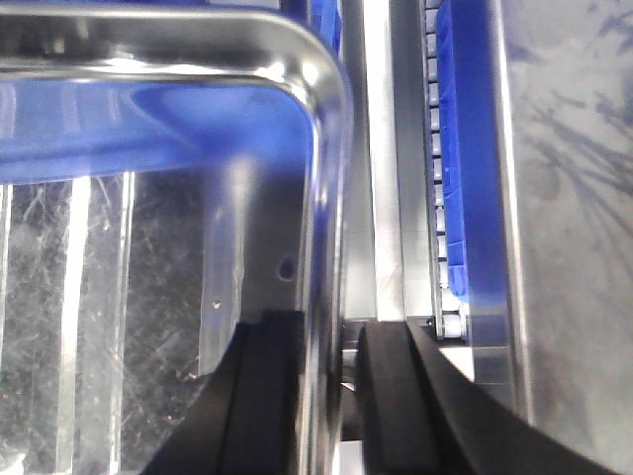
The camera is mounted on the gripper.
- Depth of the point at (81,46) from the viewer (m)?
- 0.150m
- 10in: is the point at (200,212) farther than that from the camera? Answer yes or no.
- no
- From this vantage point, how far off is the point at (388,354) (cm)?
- 10.0cm
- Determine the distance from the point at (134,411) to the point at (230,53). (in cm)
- 13.9cm
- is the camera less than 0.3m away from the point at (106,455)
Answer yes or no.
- yes
